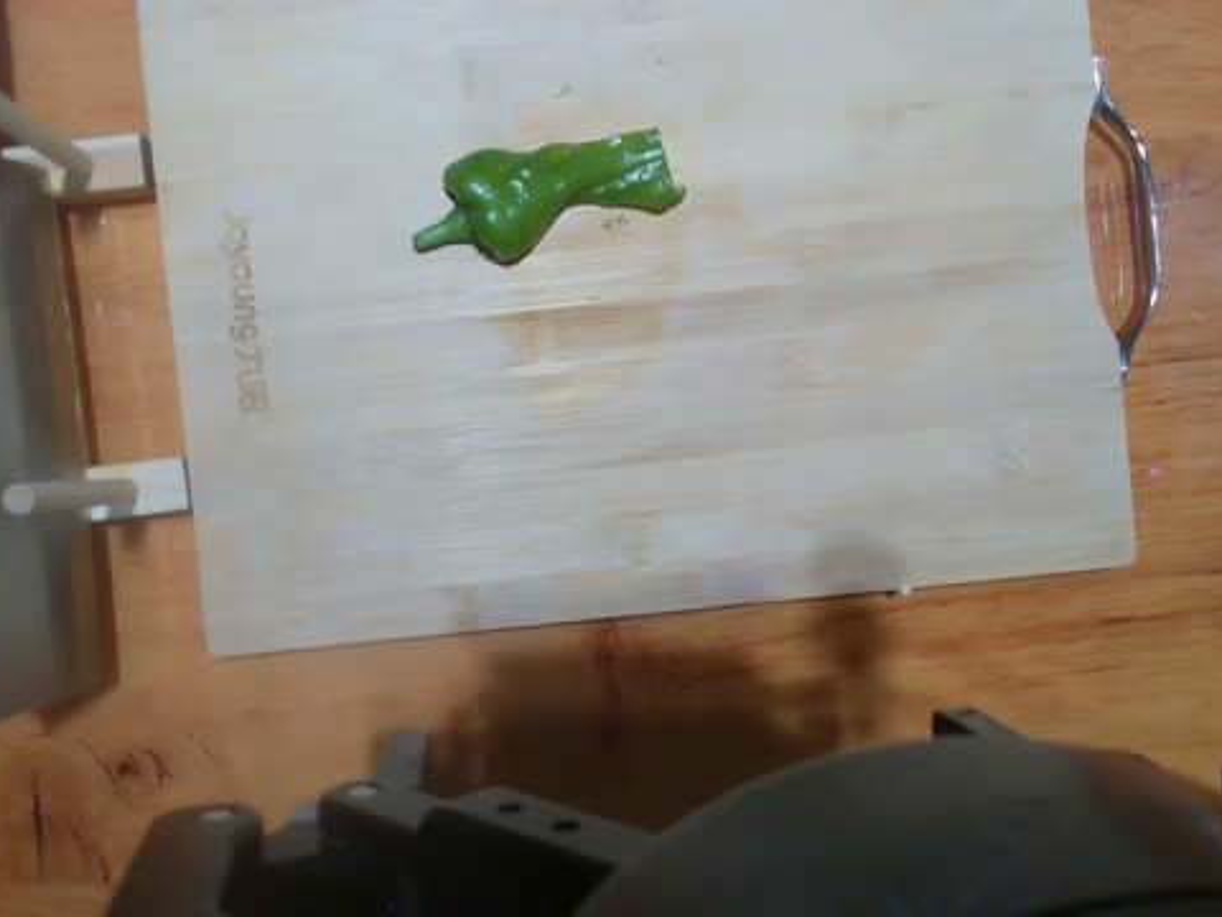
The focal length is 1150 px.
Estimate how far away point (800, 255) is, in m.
0.408
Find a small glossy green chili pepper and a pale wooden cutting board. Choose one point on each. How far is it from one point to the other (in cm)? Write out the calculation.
Small glossy green chili pepper: pixel (512, 189), depth ≈ 38.9 cm
Pale wooden cutting board: pixel (767, 403), depth ≈ 41.0 cm
Difference across the image ≈ 11.6 cm
Depth difference = 41.0 − 38.9 = 2.1 cm
Distance = √(difference across the image² + depth difference²) = √(11.6² + 2.1²) = 11.8 cm
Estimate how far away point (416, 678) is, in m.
0.425
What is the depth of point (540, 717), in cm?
42.4
